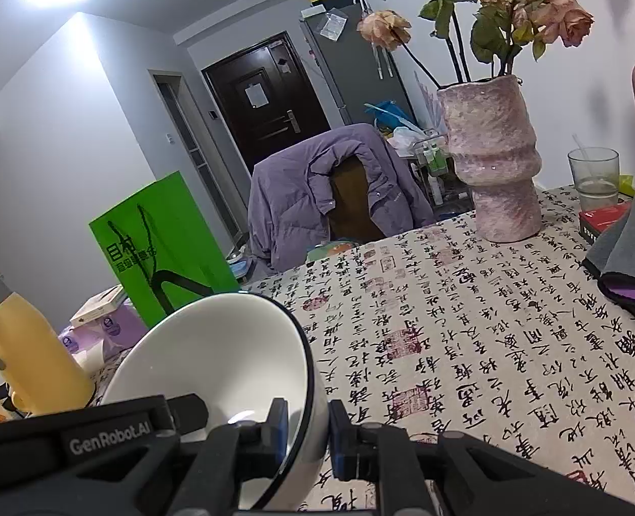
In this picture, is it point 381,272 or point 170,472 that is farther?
point 381,272

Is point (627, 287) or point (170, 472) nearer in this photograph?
point (170, 472)

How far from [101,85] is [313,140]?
2.251 m

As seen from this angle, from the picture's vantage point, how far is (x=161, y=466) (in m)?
0.068

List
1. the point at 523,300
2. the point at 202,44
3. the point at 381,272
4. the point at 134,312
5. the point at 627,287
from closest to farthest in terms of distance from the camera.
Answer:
the point at 627,287, the point at 523,300, the point at 381,272, the point at 134,312, the point at 202,44

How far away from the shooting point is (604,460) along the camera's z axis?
190 millimetres

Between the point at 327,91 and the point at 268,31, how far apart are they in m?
1.109

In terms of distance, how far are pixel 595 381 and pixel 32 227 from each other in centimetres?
392.9

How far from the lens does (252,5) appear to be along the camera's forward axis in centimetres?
379.7

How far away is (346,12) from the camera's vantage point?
2.567 m

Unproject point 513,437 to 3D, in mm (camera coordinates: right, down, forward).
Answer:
(162, 138, 251)

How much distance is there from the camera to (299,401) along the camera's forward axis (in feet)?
0.471

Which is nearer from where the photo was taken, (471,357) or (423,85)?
(471,357)

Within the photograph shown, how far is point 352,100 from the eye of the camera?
9.404 feet

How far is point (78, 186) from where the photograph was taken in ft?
8.862

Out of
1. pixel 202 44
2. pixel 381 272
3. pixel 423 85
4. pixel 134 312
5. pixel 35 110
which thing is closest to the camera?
pixel 381 272

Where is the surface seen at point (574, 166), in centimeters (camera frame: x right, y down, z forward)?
(38.5, -15.4, 46.3)

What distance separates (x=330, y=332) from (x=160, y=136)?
310.0 cm

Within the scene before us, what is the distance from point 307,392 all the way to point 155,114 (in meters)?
3.525

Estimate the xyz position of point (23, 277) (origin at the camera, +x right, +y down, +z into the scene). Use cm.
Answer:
(-301.1, 6.7, 302.7)

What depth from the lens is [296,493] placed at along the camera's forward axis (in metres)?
0.096

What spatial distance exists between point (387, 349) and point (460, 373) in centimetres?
9.9

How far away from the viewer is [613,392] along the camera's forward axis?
0.773 feet
